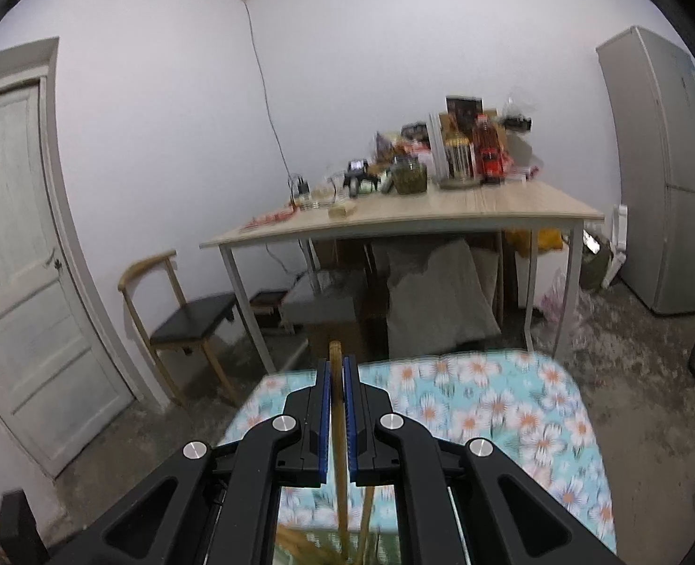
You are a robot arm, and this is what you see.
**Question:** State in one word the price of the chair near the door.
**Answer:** Unknown

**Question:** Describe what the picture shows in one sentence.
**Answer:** A black gripper is positioned around an upright stick above a floral-covered surface, in a white-walled room with a cluttered table, a chair, a door and a tall grey cabinet or fridge.

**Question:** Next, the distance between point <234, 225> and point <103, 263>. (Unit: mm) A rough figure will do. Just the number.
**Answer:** 892

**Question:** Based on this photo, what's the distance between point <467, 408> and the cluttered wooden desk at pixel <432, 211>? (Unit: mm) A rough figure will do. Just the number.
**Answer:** 448

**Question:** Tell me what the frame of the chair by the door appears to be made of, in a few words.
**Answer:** Light brown wood

